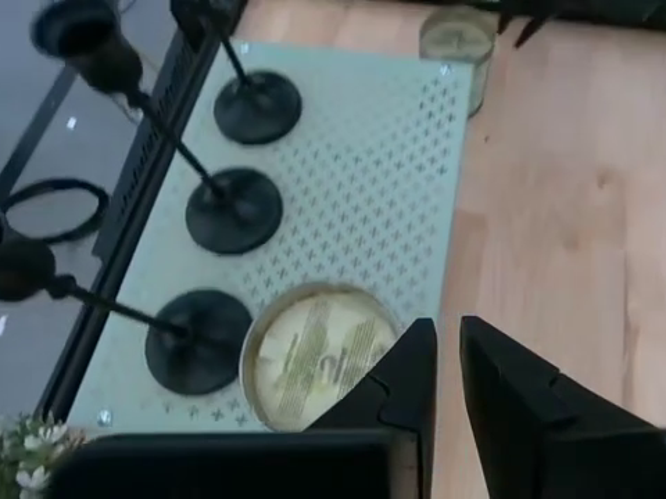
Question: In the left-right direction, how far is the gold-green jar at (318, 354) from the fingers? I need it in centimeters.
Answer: 5 to the left

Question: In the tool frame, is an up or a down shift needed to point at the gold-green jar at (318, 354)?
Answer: down

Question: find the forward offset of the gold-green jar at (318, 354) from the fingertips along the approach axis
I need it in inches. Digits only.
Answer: 4

